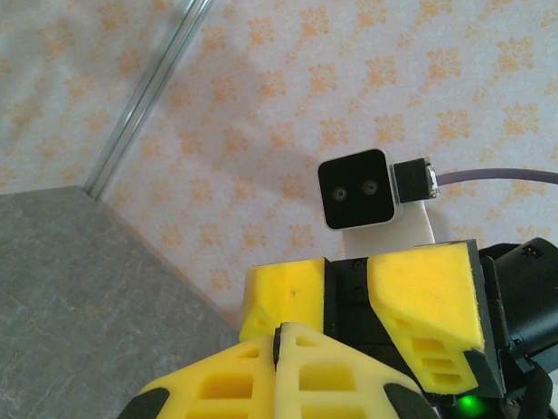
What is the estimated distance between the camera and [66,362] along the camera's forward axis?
1.437 feet

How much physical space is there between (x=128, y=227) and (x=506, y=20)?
0.778 m

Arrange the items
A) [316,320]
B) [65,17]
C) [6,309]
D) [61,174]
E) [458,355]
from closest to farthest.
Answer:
[458,355] < [316,320] < [6,309] < [65,17] < [61,174]

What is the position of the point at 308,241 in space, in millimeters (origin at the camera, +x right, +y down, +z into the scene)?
(55, 59, 665)

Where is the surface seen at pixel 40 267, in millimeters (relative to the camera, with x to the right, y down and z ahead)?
(-359, 87, 522)

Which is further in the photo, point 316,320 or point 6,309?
point 6,309

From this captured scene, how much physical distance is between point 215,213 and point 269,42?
0.334m

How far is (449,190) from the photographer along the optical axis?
1.931ft

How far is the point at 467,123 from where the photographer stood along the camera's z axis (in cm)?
56.4

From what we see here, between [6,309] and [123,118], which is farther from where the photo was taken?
[123,118]

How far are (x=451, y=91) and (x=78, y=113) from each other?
2.058 ft

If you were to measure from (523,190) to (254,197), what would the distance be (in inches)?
17.61

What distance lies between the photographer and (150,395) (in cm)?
6.2

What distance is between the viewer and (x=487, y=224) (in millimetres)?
580

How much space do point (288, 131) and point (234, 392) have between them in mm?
608

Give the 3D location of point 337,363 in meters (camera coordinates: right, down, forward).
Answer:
(0.012, 0.031, 0.072)

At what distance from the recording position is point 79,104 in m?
0.602

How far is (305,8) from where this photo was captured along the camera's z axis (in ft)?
2.002

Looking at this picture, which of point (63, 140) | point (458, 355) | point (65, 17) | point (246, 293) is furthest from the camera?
point (63, 140)

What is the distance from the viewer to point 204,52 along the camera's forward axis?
676 millimetres

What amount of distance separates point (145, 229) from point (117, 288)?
20.3 centimetres

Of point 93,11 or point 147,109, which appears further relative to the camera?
point 147,109

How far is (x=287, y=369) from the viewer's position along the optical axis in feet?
0.227
